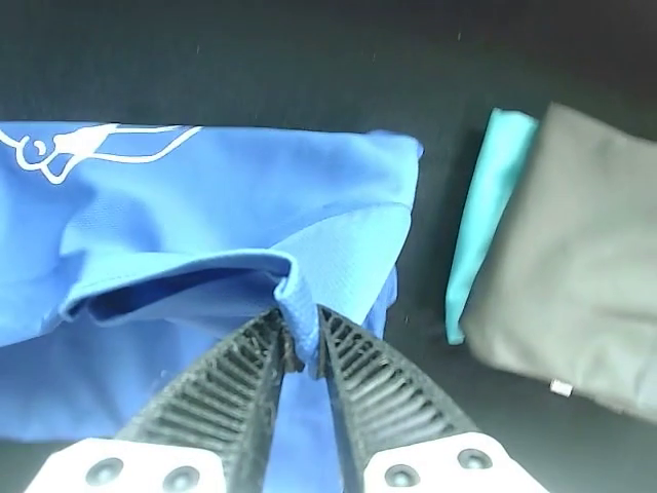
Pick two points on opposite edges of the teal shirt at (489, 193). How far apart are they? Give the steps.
True span ≈ 14.0 cm
Endpoints: (445, 325), (517, 111)
Span in the image = √((517 − 445)² + (325 − 111)²) = 226 px
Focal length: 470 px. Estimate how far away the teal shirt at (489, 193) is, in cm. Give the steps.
Distance from the camera = focal length × true span / span in the image = 470 × 14.0 / 226 = 29.1 cm
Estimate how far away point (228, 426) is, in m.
0.089
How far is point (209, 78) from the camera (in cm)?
30.5
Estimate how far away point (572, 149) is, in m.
0.265
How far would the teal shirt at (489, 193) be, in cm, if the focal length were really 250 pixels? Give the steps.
Distance from the camera = focal length × true span / span in the image = 250 × 14.0 / 226 = 15.5 cm
